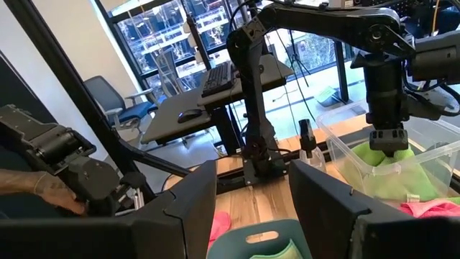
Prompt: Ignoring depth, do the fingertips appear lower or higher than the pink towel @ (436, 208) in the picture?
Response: Higher

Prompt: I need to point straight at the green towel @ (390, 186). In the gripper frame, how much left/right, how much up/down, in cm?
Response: 28.0 cm right / 19.6 cm down

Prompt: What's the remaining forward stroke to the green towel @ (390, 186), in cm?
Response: About 27.0 cm

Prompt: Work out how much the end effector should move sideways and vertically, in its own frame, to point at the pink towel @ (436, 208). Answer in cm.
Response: 32.8 cm right / 20.4 cm down

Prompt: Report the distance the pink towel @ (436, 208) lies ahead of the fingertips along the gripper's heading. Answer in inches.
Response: About 8.7 in

